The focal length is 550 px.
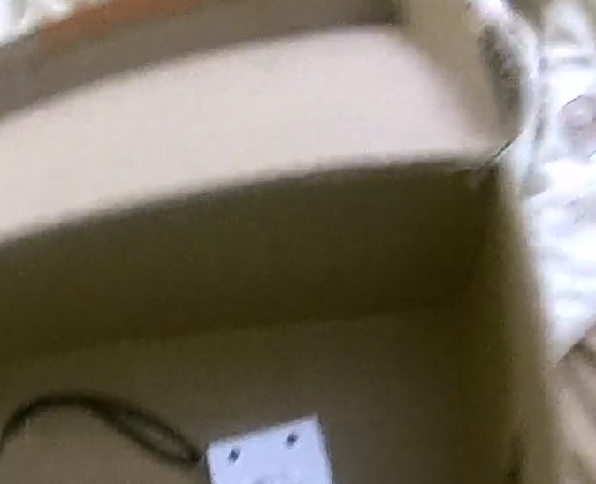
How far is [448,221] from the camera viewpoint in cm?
15.9

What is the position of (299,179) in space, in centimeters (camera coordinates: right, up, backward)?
(0.1, 1.6, -14.1)

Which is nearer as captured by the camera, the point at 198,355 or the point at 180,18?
the point at 198,355

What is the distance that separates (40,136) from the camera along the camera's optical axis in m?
0.23

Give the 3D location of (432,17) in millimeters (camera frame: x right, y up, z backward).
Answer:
(56, 92, -201)

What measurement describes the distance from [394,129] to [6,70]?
25.2cm

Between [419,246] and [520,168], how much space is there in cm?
13.7

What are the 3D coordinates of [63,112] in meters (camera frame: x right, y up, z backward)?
(-0.114, 0.072, -0.256)

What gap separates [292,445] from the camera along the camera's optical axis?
18.9 centimetres

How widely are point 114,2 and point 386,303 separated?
0.22m

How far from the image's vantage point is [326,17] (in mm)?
278

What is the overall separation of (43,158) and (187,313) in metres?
0.09

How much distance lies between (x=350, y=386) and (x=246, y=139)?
10.8 centimetres

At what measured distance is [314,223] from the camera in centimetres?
15.9

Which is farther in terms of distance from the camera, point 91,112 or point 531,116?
point 531,116

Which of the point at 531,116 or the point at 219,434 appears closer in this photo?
the point at 219,434

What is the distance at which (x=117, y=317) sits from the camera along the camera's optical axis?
0.21m

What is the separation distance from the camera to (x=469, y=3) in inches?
6.07

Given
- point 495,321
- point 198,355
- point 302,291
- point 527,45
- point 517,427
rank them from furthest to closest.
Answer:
point 527,45
point 198,355
point 302,291
point 495,321
point 517,427

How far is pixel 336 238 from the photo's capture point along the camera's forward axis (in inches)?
6.60

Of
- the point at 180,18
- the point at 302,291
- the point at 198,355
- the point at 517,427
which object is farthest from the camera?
the point at 180,18

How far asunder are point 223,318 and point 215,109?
0.09m

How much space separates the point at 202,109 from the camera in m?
0.20
